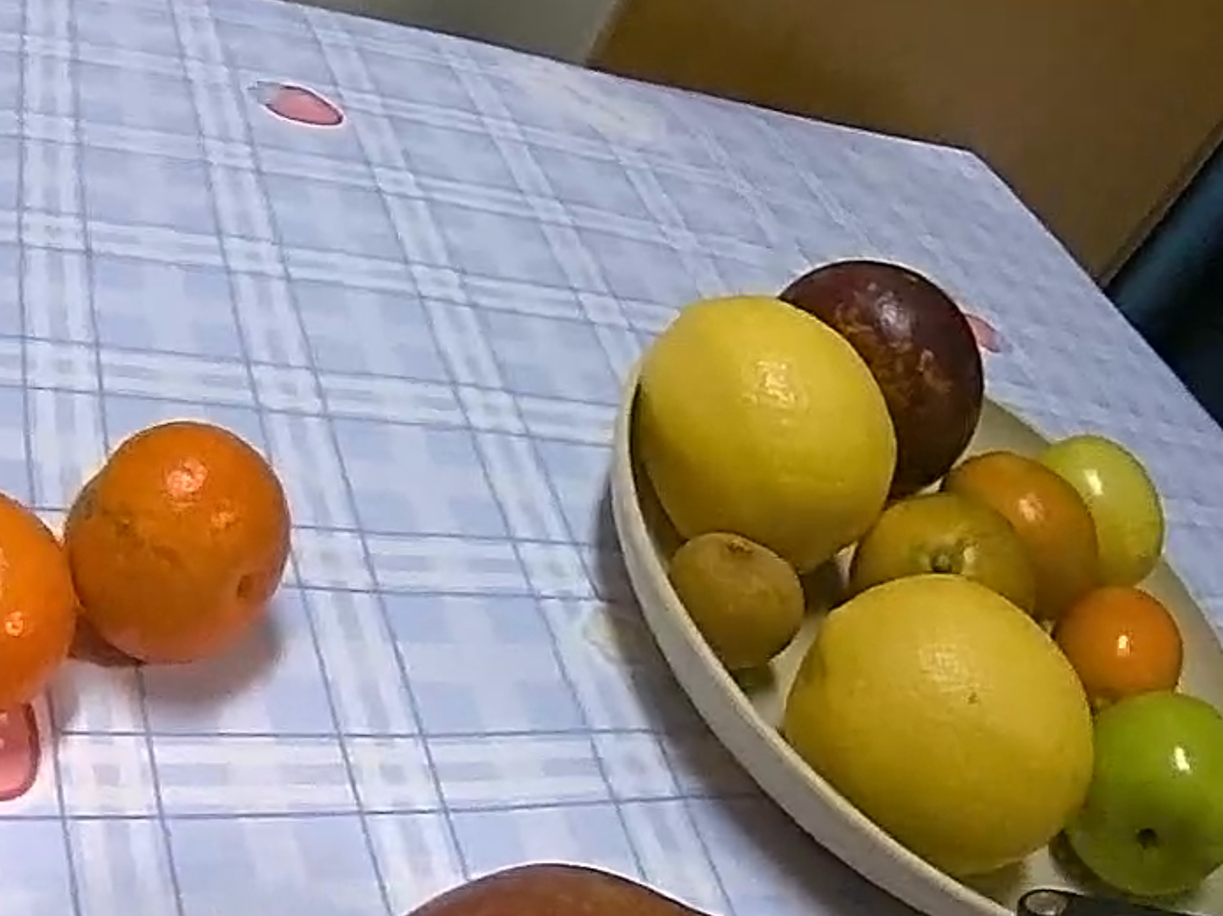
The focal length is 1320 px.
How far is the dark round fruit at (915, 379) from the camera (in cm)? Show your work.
Physical size ≈ 5.5 cm
Endpoints: (849, 261), (959, 456)
Size in pixels = √((959 - 849)² + (456 - 261)²) = 224 px
Distance = focal length × physical size / size in pixels = 1320 × 5.5 / 224 = 32.4 cm
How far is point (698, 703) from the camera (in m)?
0.245
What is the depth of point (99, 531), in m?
0.196
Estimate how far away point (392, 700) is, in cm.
23.7
